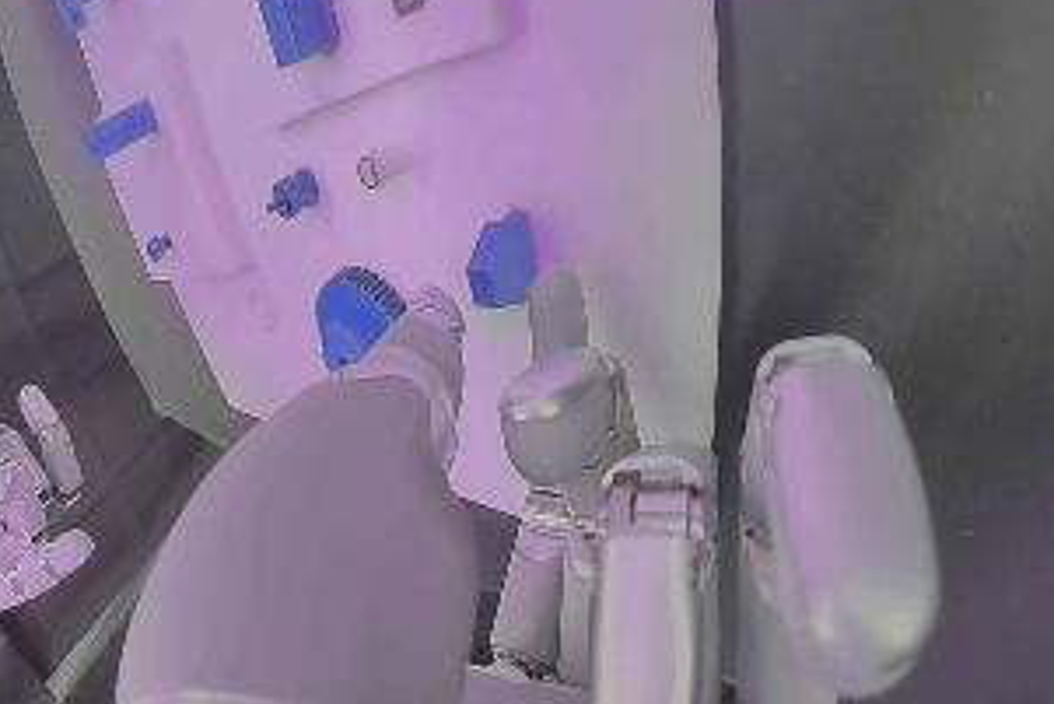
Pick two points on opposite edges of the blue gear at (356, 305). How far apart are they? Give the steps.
Real size ≈ 3.7 cm
Endpoints: (322, 341), (381, 281)
Size in the image = √((381 − 322)² + (341 − 281)²) = 84 px
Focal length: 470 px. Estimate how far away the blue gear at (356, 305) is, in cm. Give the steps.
Depth = focal length × real size ÷ size in the image = 470 × 3.7 ÷ 84 = 20.7 cm
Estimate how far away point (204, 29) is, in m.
0.17
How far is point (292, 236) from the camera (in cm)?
21.7
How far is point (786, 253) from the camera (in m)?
0.11
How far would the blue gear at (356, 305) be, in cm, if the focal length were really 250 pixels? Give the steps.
Depth = focal length × real size ÷ size in the image = 250 × 3.7 ÷ 84 = 11.0 cm
